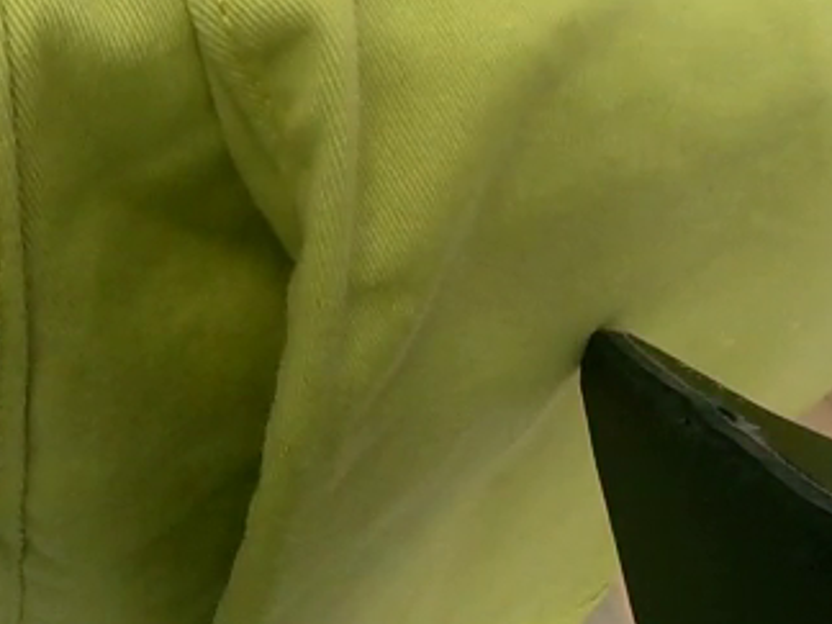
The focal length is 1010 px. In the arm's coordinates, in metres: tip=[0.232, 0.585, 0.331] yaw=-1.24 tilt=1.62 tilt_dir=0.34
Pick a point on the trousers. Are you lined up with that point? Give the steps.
Trousers: at (517, 109)
Spot straight below the gripper: (285, 355)
Offset right in the picture ~ 0.011 m
Offset up in the picture ~ -0.012 m (measured parallel to the ground, though from here the point appears above the landing spot)
Picture right, in the arm's axes = (cos(yaw), sin(yaw)) = (cos(-1.24), sin(-1.24)) = (0.325, -0.946)
Picture up, in the arm's axes = (-sin(yaw), cos(yaw)) = (0.946, 0.325)
Move = offset right * picture right + offset up * picture up = 0.011 * (0.325, -0.946) + (-0.012) * (0.946, 0.325) = (-0.008, -0.014) m
Target = tip + move = (0.232, 0.585) + (-0.008, -0.014) = (0.224, 0.571) m
Distance to move = sqrt((-0.008)**2 + (-0.014)**2) = 0.016 m
Lined up (within 0.02 m)? 0.016 < 0.02, so yes
